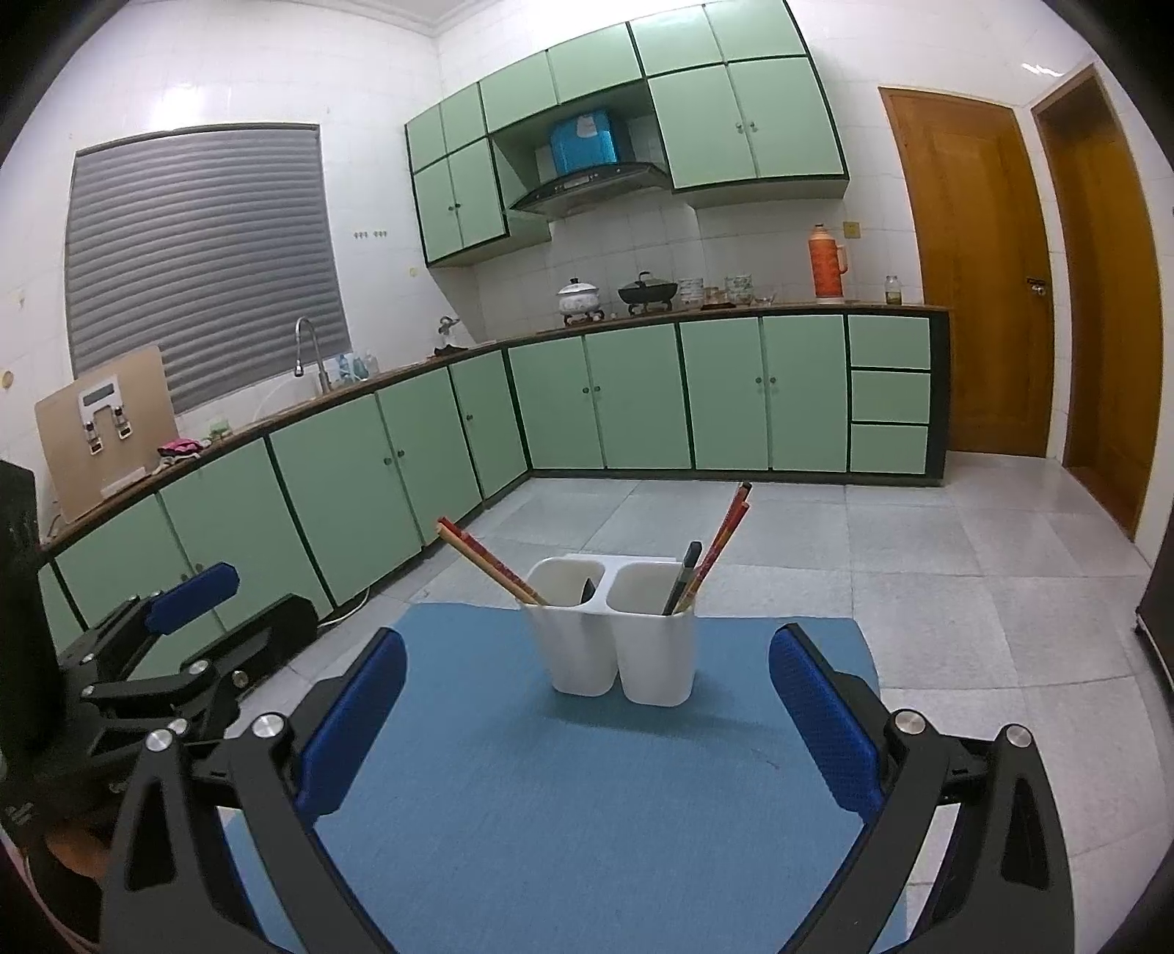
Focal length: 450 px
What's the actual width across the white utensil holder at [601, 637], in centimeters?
It measures about 13.6cm.
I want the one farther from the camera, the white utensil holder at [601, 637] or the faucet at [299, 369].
I'd go with the faucet.
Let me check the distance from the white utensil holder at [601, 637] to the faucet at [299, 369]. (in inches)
Around 68.8in, point to point.
